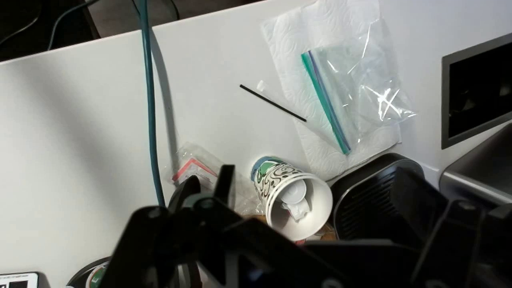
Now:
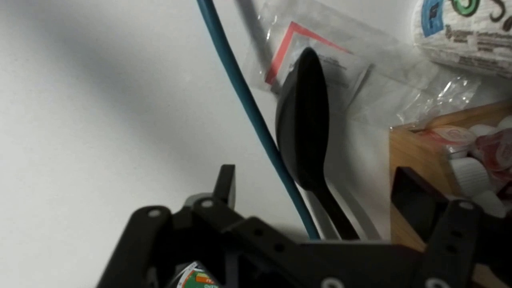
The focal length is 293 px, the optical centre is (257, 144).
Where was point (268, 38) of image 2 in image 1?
[179, 161]
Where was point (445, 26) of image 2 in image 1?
[254, 181]
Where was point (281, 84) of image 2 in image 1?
[179, 183]
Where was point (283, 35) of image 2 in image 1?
[186, 162]
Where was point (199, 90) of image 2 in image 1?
[137, 175]
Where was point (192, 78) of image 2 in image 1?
[135, 169]
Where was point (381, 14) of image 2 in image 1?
[235, 163]
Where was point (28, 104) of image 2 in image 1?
[43, 161]
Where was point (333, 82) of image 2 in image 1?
[205, 188]
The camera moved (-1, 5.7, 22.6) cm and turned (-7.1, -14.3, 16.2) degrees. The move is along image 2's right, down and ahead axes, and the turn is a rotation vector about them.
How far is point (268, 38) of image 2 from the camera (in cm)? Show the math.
In image 1: (179, 161)
Lens distortion: small
Corrected for the turn = (179, 161) rotated by (7.1, 14.3, -16.2) degrees = (256, 135)
Parallax in y = 135 - 38 = 97 px
Pixels from centre = 135 - 144 = -9 px
Depth = (focal length · move down - pixels from centre · move ahead) / parallax = (293 · 5.7 - (-9) · 22.6) / 97 = (1670.1 - (-203.4)) / 97 = 1873.5 / 97 = 19.3 cm
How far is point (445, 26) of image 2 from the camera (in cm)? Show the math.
In image 1: (254, 181)
Lens distortion: small
Corrected for the turn = (254, 181) rotated by (7.1, 14.3, -16.2) degrees = (333, 134)
Parallax in x = 333 - 445 = -112 px
Pixels from centre = 333 - 257 = 76 px
Depth = (focal length · move right - pixels from centre · move ahead) / parallax = (293 · (-1) - 76 · 22.6) / (-112) = (-293 - 1717.6) / (-112) = -2010.6 / (-112) = 18.0 cm
